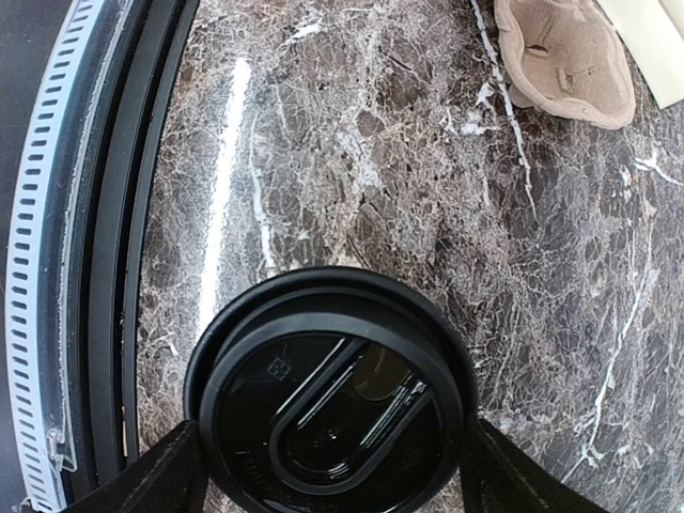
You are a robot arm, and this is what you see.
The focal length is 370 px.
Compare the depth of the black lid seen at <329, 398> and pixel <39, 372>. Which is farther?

Pixel <39, 372>

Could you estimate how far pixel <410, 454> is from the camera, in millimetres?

85 mm

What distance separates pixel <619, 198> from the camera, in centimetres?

21.1 cm

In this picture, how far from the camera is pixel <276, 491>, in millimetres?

85 mm

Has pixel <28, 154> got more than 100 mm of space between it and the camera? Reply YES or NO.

YES

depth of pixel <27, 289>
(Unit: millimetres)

201 mm

